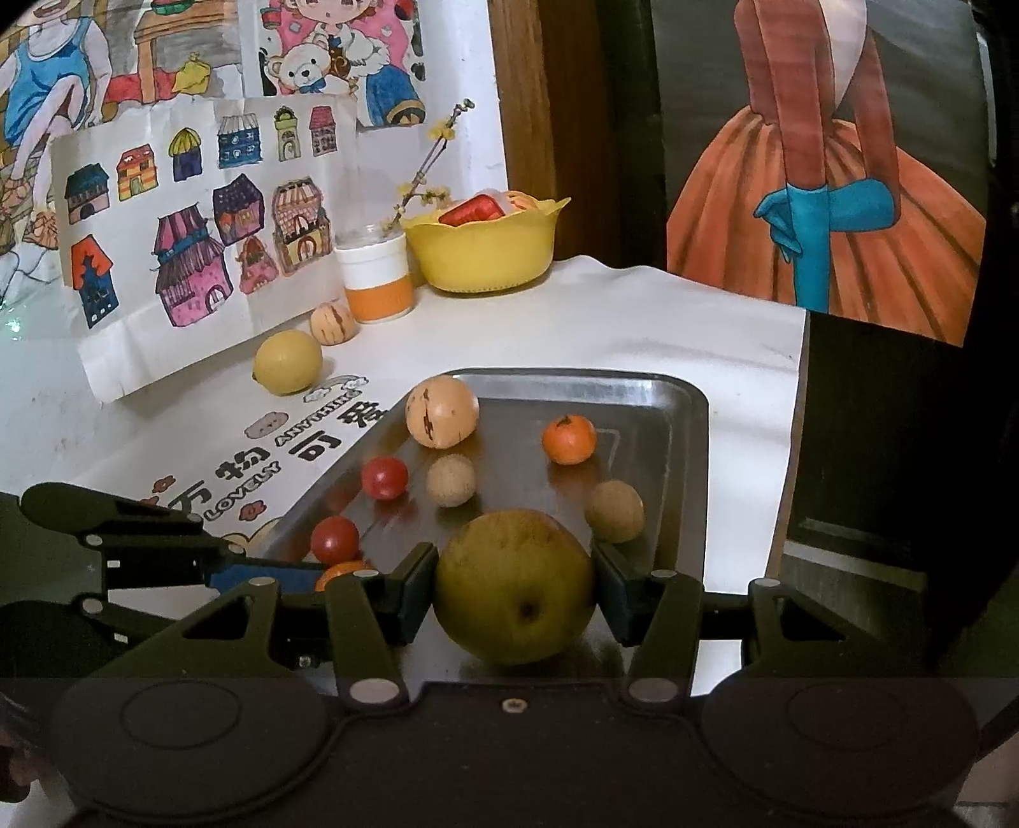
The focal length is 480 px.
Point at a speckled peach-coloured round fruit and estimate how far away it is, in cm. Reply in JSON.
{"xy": [442, 411], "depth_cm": 27.4}
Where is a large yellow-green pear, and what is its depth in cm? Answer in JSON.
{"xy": [514, 586], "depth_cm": 11.3}
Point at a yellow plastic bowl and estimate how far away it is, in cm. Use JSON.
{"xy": [483, 248], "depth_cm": 48.8}
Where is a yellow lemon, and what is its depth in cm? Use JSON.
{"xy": [287, 361], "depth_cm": 35.9}
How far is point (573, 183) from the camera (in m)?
0.638
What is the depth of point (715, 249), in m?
0.728
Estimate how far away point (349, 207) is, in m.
0.496
